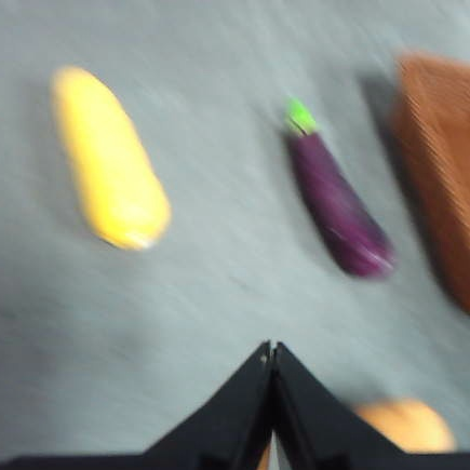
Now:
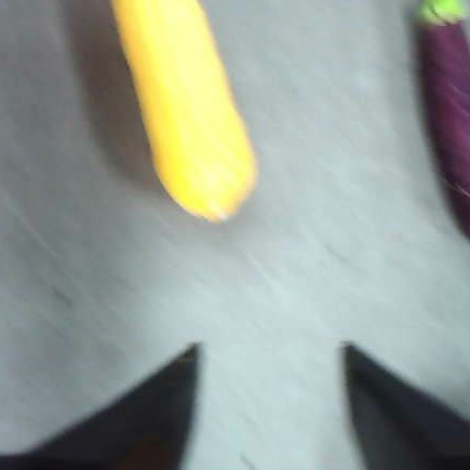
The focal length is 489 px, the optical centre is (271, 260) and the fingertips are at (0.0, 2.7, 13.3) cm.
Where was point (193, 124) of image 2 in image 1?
[118, 176]
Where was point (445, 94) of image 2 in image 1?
[312, 175]
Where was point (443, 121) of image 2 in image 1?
[315, 192]
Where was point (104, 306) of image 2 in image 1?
[40, 320]
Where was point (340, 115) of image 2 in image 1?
[237, 192]
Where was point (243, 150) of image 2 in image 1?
[157, 197]
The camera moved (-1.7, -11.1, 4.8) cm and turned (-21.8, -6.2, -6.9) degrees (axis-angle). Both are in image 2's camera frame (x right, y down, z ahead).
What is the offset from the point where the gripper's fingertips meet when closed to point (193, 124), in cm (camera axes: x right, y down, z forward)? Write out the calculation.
Match in image 1: (118, 176)
Lens distortion: small
With the camera's turn undone = (118, 176) rotated by (21.8, 6.2, 6.9) degrees = (180, -52)
Disparity in y = -52 - 124 = -176 px
Pixels from centre = -52 - 260 = -312 px
Depth = (focal length * move down - pixels from centre * move ahead) / disparity = (489 * (-11.1) - (-312) * 4.8) / (-176) = (-5427.9 - (-1497.6)) / (-176) = -3930.3 / (-176) = 22.3 cm
Right of the camera = (x - centre x) * depth / focal length = (193 - 271) * 22.3 / 489 = -3.6 cm
Down from the camera = (y - centre y) * depth / focal length = (124 - 260) * 22.3 / 489 = -6.2 cm
Offset = (right, down, depth) - fingertips = (-3.6, -6.2, 22.3) - (0.0, 2.7, 13.3) = (-3.6, -8.9, 9.0) cm
Is that point where the fingertips would close? no
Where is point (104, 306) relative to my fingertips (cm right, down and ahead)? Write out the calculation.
Match in image 1: (40, 320)
Lens distortion: small
With the camera's turn undone = (40, 320) rotated by (21.8, 6.2, 6.9) degrees = (101, 107)
Disparity in y = 107 - 306 = -199 px
Pixels from centre = 107 - 260 = -153 px
Depth = (focal length * move down - pixels from centre * move ahead) / disparity = (489 * (-11.1) - (-153) * 4.8) / (-199) = (-5427.9 - (-734.4)) / (-199) = -4693.5 / (-199) = 23.6 cm
Right of the camera = (x - centre x) * depth / focal length = (104 - 271) * 23.6 / 489 = -8.1 cm
Down from the camera = (y - centre y) * depth / focal length = (306 - 260) * 23.6 / 489 = 2.2 cm
Offset = (right, down, depth) - fingertips = (-8.1, 2.2, 23.6) - (0.0, 2.7, 13.3) = (-8.1, -0.5, 10.3) cm
Is that point where the fingertips would close? no
